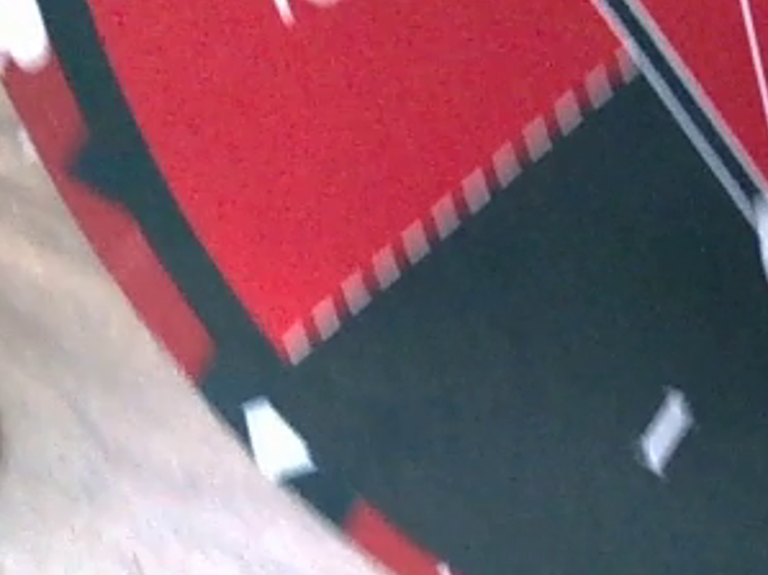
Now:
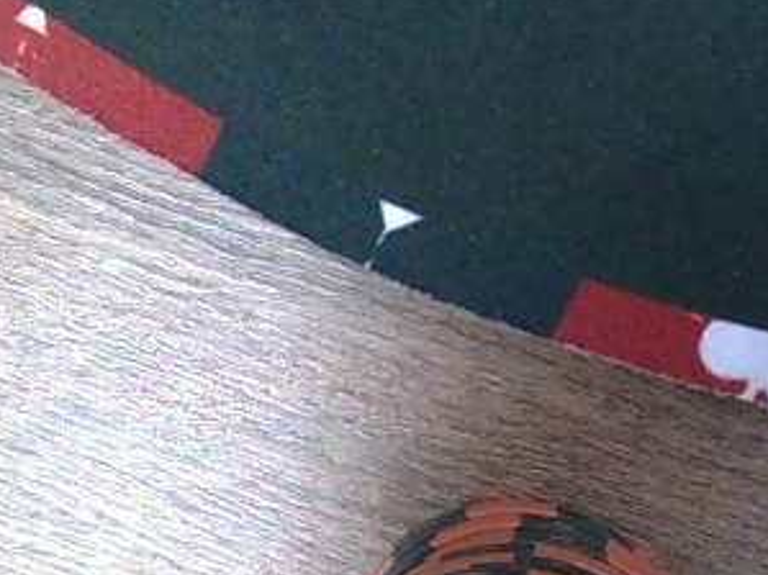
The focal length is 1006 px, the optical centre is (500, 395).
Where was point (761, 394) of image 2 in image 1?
out of view
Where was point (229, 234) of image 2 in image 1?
out of view
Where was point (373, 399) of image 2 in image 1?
out of view
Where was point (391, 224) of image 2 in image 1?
out of view
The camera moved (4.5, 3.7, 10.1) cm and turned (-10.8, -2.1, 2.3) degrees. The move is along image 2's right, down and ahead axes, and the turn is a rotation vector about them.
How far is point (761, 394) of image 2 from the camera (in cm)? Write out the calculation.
In image 1: out of view, so can't triangulate
Depth by eye ≈ 11.0 cm
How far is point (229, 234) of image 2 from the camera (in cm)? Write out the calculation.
In image 1: out of view, so can't triangulate
Depth by eye ≈ 11.1 cm
